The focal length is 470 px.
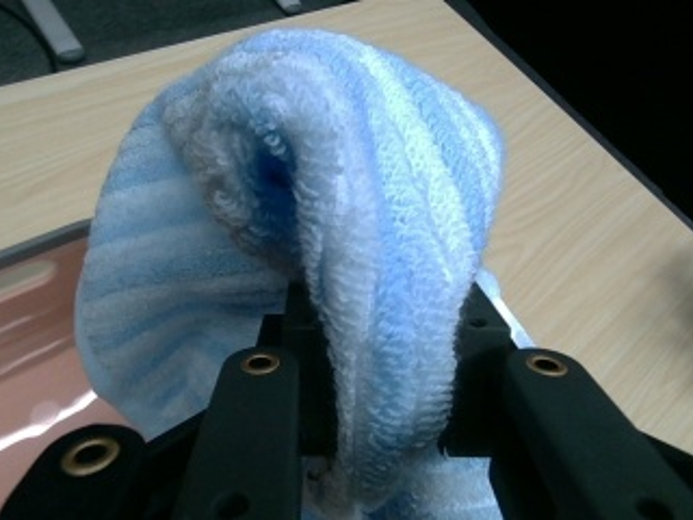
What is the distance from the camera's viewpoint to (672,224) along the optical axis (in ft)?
1.764

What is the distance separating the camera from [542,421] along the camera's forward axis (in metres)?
0.061

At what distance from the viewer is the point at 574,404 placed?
0.065 meters

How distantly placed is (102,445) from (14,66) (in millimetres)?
1503

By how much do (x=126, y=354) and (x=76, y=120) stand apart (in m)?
0.339

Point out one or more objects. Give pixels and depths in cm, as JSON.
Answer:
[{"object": "towel", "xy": [308, 217], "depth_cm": 8.1}]

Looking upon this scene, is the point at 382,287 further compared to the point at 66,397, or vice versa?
the point at 66,397

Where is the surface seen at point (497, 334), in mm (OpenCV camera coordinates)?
(26, 13, 81)

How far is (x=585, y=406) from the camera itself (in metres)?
0.064

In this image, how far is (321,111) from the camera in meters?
0.080

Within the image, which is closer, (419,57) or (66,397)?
(66,397)

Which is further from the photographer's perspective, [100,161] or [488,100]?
[488,100]

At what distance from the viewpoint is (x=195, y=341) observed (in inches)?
5.32

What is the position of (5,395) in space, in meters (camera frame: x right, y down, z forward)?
(-0.212, 0.084, 0.284)

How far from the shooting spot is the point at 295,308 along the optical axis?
9.0 centimetres

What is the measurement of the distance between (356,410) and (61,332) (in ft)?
0.986

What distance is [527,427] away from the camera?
0.211 feet
